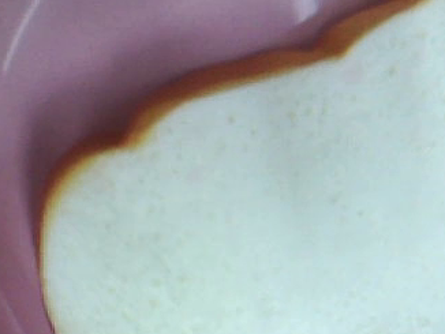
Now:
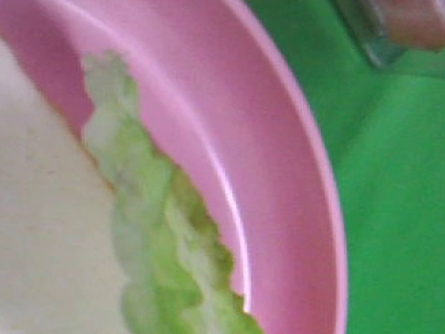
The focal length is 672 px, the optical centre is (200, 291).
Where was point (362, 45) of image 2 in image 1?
out of view
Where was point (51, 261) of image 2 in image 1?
[411, 172]
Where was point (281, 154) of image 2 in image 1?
out of view
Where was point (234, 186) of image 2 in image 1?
out of view
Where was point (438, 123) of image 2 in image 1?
out of view
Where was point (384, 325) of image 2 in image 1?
out of view
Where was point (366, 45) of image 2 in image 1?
out of view
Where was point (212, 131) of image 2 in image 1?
out of view
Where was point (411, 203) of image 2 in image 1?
out of view
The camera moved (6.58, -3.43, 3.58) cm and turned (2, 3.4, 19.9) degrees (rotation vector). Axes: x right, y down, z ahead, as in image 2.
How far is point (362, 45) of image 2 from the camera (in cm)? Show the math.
Match in image 1: out of view, so can't triangulate
Depth by eye ≈ 20.7 cm
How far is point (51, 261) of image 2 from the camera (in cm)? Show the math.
Match in image 1: (411, 172)
Lens distortion: small
Corrected for the turn = (411, 172) rotated by (-2, -3.4, -19.9) degrees = (320, 141)
Shift in x = 320 - 51 = 269 px
Pixels from centre = 320 - 200 = 120 px
Depth = (focal length × move right - pixels from centre × move ahead) / shift = (672 × 6.58 - 120 × 3.58) / 269 = (4421.76 - 429.6) / 269 = 3992.16 / 269 = 14.8 cm
